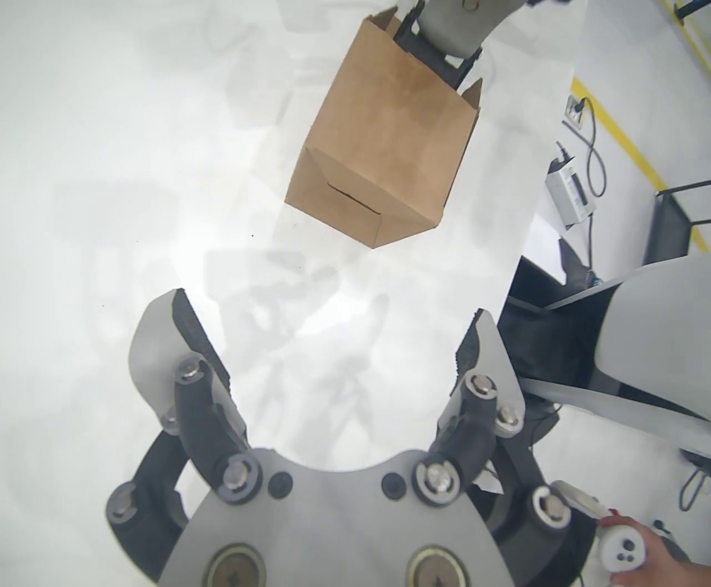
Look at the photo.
Which object lies further away from the lens, the carton at <388, 145> or point <78, 178>?
Answer: Between the carton at <388, 145> and point <78, 178>, the object deeper in the scene is point <78, 178>.
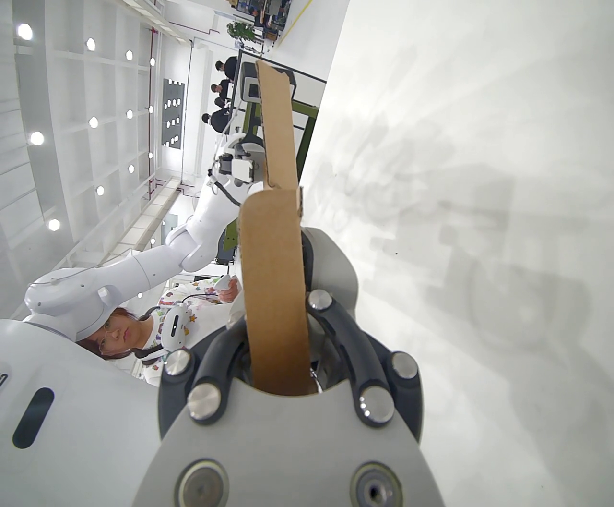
Which object lies further away from the lens, the carton at <271, 297> or point <472, 72>?
Answer: Between the carton at <271, 297> and point <472, 72>, the object deeper in the scene is point <472, 72>.
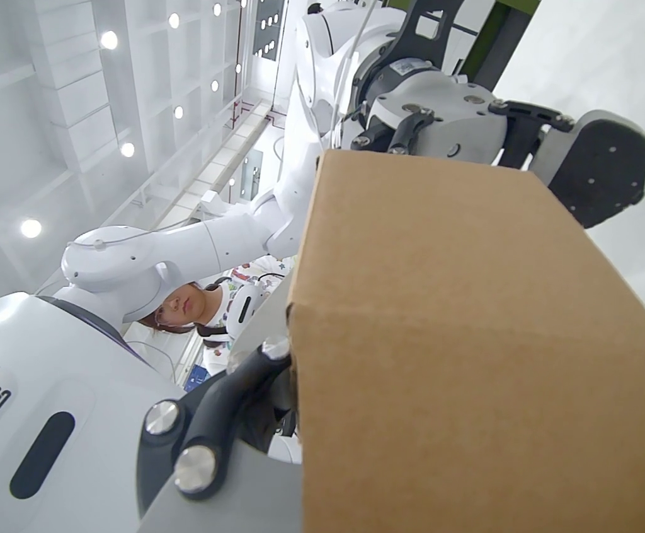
Which object lies further away from the lens, point <159, 123> or the carton at <462, 353>?
Answer: Between point <159, 123> and the carton at <462, 353>, the object deeper in the scene is point <159, 123>.
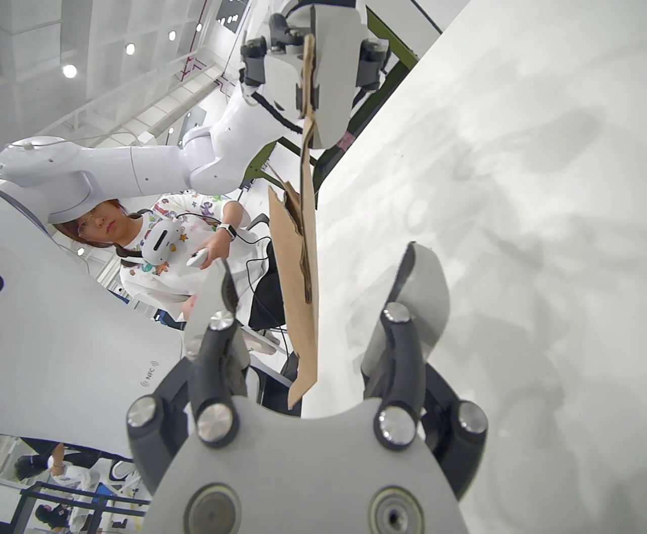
Which object lies further away from the lens, point <339, 295> or point <319, 34>?
Answer: Between point <339, 295> and point <319, 34>, the object deeper in the scene is point <339, 295>.
